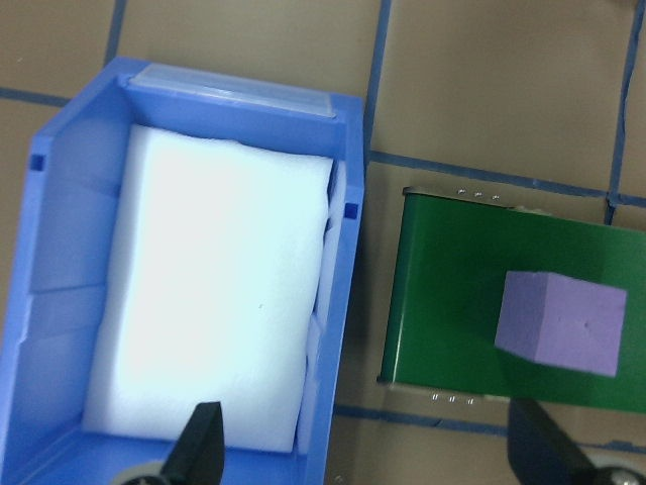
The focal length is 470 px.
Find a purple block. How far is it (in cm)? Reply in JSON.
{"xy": [559, 320], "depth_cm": 32.1}
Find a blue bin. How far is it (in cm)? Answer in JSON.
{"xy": [57, 295], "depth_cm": 30.9}
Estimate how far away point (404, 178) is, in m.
0.435
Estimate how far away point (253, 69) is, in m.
0.429
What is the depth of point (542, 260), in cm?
36.8
